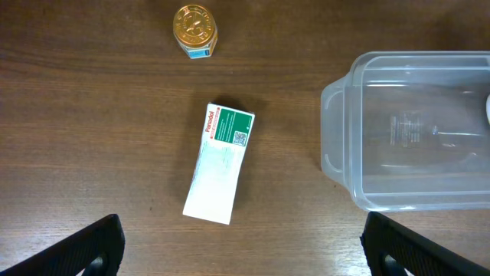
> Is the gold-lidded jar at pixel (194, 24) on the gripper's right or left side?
left
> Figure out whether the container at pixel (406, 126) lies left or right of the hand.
right
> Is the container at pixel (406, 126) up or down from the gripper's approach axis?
down
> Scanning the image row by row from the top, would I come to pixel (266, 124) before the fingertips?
yes
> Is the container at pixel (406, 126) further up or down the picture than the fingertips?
up
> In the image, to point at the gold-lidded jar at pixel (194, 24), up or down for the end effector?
up
